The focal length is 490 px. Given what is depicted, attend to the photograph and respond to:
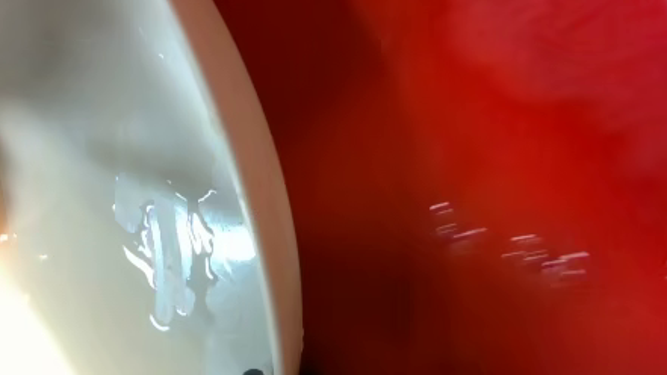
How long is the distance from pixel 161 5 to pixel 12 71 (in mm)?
50

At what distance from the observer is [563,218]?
0.226ft

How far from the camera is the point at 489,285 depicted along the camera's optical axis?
0.075 m

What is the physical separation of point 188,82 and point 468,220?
0.167ft

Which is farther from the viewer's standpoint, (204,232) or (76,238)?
(76,238)

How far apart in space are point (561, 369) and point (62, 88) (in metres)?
0.106

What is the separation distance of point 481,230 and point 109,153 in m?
0.075

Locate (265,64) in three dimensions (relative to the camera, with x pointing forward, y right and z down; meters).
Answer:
(0.081, -0.011, -0.020)

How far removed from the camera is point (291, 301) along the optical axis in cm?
8.1

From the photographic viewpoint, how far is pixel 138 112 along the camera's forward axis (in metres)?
0.092

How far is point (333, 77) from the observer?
77 millimetres

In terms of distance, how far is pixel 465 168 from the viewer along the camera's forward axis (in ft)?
0.238

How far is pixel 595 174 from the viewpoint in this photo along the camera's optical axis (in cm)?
6.6

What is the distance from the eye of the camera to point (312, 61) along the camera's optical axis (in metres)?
0.078

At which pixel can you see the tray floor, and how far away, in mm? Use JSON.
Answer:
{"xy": [527, 215], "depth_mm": 71}

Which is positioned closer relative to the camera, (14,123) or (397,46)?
(397,46)

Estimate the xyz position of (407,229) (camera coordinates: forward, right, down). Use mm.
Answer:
(79, 11, 7)
